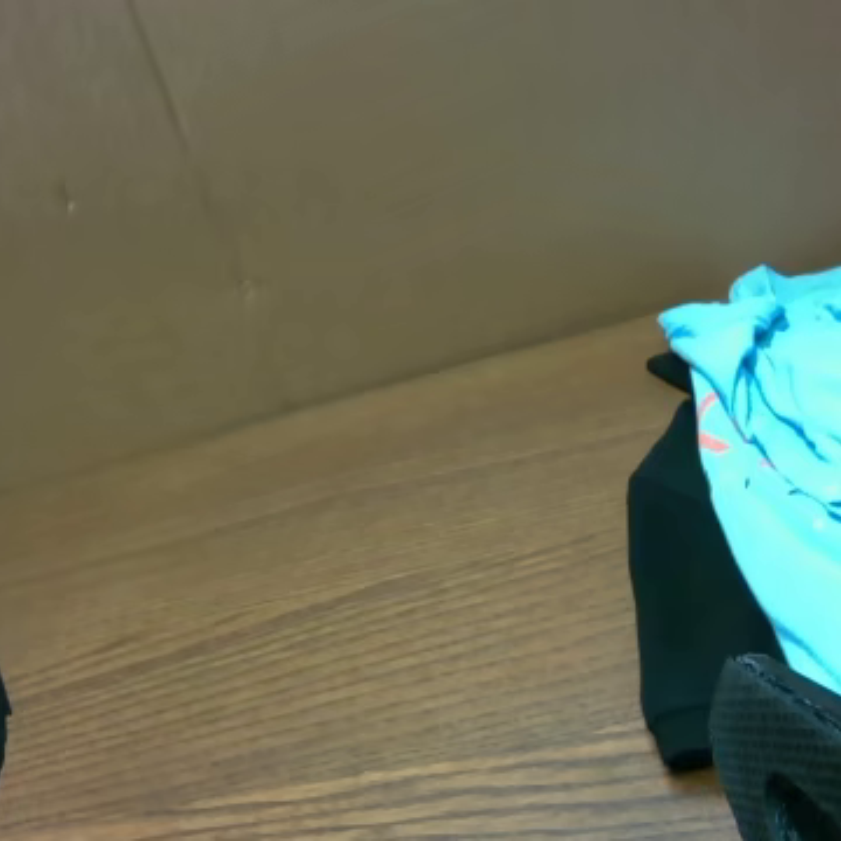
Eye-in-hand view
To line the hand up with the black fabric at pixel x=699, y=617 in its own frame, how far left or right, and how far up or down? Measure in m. Right by 0.141 m; down by 0.135 m.
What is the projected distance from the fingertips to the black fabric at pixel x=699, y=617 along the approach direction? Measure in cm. 18.0 cm.
